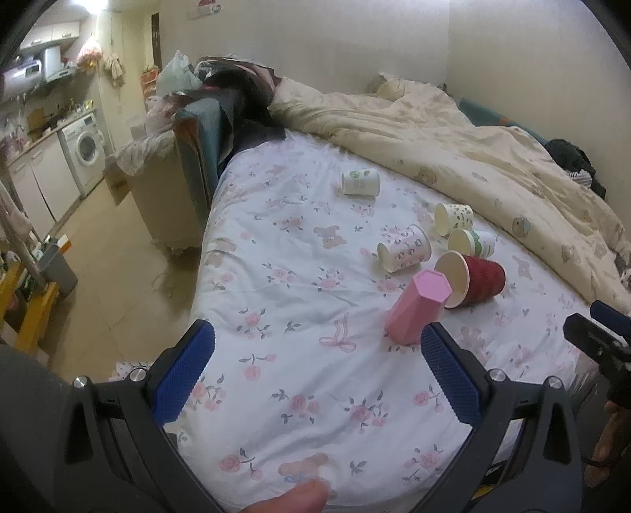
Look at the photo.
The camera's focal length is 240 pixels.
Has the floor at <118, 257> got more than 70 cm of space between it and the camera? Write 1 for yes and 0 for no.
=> 1
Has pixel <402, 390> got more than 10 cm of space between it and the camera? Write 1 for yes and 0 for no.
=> 1
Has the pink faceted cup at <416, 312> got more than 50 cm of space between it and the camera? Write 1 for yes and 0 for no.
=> 0
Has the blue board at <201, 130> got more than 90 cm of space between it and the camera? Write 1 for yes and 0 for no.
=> 0
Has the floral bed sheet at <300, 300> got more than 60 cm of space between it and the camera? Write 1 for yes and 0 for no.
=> 0
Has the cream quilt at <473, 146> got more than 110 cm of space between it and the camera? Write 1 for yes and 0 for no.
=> 0
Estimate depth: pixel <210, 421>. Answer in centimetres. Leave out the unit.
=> 18.6
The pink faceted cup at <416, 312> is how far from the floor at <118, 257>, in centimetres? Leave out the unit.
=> 145.5
